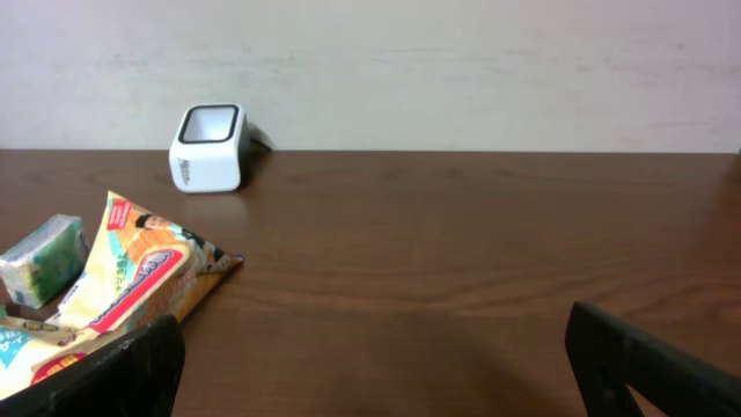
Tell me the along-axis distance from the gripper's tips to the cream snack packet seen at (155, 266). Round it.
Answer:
17 cm.
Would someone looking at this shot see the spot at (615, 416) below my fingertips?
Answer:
Yes.
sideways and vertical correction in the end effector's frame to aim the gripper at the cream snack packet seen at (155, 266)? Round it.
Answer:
16 cm to the left, 9 cm down.
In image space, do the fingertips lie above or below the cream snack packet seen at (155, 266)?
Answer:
Below.
